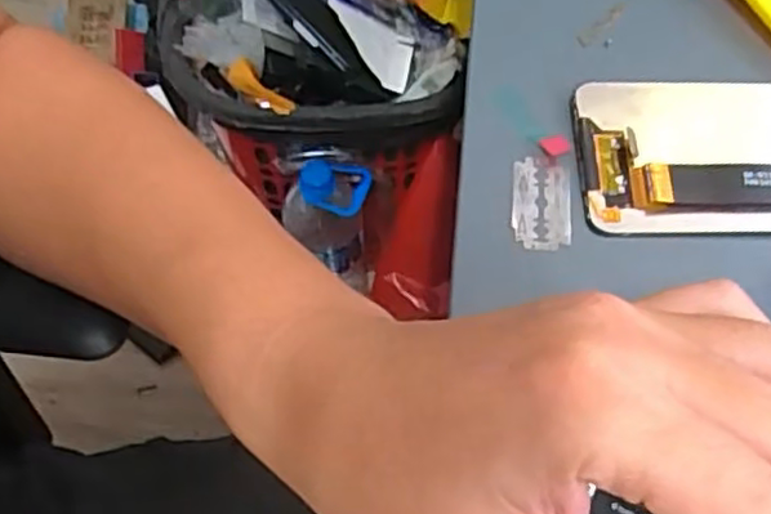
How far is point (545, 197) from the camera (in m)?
0.297
